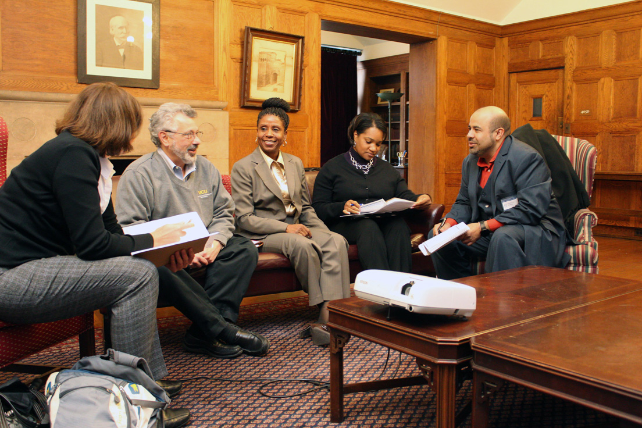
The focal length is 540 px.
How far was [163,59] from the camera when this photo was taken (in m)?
4.84

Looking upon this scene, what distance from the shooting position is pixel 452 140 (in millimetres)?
7219

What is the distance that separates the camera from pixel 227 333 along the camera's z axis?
8.04 feet

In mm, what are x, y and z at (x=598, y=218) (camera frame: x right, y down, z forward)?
(3459, 54, 6695)

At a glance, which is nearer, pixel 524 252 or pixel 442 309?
pixel 442 309

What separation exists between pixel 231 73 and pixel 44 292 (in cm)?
399

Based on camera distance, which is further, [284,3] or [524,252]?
[284,3]

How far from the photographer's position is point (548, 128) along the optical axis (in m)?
7.22

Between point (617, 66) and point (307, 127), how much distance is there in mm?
3885

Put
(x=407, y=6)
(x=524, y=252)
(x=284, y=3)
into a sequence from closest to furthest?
(x=524, y=252)
(x=284, y=3)
(x=407, y=6)

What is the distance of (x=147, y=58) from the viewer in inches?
185

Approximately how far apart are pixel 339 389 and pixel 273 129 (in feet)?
5.64

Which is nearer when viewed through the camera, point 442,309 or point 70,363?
point 442,309

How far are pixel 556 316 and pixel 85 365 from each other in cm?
138

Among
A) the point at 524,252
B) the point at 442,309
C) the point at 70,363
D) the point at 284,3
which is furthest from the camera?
the point at 284,3

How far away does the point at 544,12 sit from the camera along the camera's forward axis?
7156 millimetres

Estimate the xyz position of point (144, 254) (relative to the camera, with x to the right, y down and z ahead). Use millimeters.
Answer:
(-590, 135, 1798)

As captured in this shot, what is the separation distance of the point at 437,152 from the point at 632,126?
229cm

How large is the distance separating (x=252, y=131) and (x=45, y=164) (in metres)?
3.87

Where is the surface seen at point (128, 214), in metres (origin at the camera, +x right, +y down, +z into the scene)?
(-0.86, 0.00, 2.40)

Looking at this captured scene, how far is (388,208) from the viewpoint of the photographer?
3.02 m

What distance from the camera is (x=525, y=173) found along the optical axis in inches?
112

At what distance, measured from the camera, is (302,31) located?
574 centimetres
